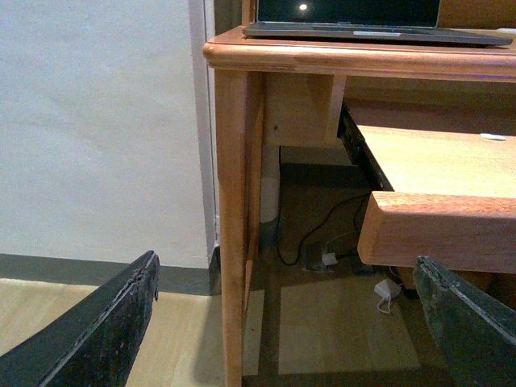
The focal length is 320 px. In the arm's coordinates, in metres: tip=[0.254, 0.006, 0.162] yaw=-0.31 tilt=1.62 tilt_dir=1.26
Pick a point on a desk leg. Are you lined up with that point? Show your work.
Desk leg: at (232, 226)
Going straight down, the gripper lands at: (276, 362)
Error right in the image ~ -0.037 m
Error up in the image ~ 0.316 m
Image right, in the arm's axes = (cos(yaw), sin(yaw)) = (cos(-0.31), sin(-0.31)) = (0.952, -0.305)
Image up, in the arm's axes = (-sin(yaw), cos(yaw)) = (0.305, 0.952)
Move = error right * image right + error up * image up = -0.037 * (0.952, -0.305) + 0.316 * (0.305, 0.952) = (0.061, 0.312) m
Target = tip + move = (0.254, 0.006) + (0.061, 0.312) = (0.315, 0.318) m
Length of the move = sqrt(0.061**2 + 0.312**2) = 0.318 m
Lined up (within 0.02 m)? 0.318 >= 0.02, so no
